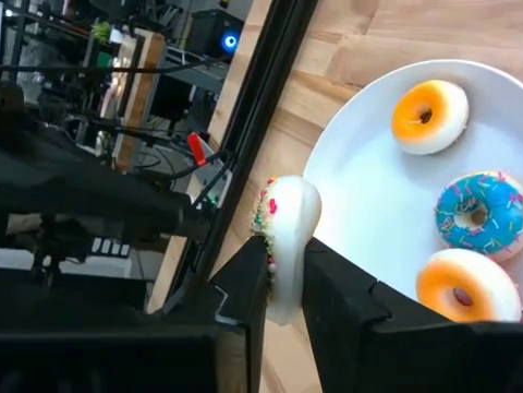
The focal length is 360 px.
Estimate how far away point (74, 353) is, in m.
0.035
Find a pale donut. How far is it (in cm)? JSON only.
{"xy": [429, 115], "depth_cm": 22.5}
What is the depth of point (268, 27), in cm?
44.0
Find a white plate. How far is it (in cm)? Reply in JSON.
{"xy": [379, 185], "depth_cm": 26.6}
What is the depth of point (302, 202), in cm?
10.2
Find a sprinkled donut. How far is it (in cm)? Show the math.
Location: (486, 212)
Edge pixels: (474, 250), (499, 171)
Span in the image = sqrt((499 - 474)**2 + (250 - 171)**2) = 83 px
True span ~ 4.3 cm
Depth = focal length * true span / span in the image = 360 * 4.3 / 83 = 18.7 cm
